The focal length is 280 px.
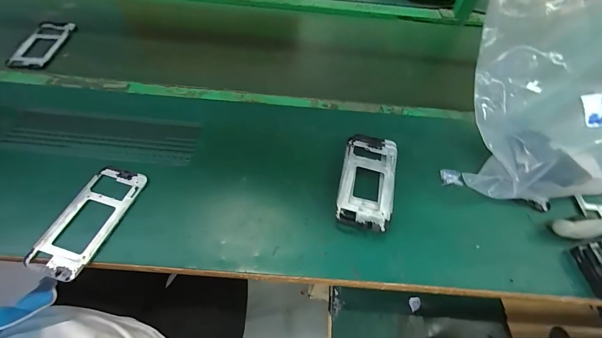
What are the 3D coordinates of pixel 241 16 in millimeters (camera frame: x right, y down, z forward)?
(-166, -426, 783)

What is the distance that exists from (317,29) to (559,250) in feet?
2.394

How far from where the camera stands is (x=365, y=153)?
465 millimetres

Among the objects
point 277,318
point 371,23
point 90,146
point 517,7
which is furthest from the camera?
point 277,318

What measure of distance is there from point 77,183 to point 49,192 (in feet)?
0.118

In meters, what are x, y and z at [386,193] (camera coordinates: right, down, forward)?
(0.129, 0.037, 0.420)

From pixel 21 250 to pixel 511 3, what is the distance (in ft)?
2.195

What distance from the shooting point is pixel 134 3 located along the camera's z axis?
764mm

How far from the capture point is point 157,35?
2.202 ft

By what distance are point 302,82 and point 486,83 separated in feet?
1.401

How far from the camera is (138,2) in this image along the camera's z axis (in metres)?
0.766

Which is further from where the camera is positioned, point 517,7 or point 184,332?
point 184,332

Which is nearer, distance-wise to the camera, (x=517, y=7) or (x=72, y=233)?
(x=517, y=7)

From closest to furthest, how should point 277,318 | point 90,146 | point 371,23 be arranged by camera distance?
point 90,146 → point 371,23 → point 277,318

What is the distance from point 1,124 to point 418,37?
3.090ft

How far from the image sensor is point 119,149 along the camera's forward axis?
1.499 ft

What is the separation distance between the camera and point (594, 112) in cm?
34.0

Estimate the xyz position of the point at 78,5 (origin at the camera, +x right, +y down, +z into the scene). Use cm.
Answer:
(-57.8, -42.5, 72.6)

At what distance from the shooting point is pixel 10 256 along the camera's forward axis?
357 millimetres

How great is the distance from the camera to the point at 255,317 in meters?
1.009

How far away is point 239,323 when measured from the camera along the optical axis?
508 mm

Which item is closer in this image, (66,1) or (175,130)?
(175,130)
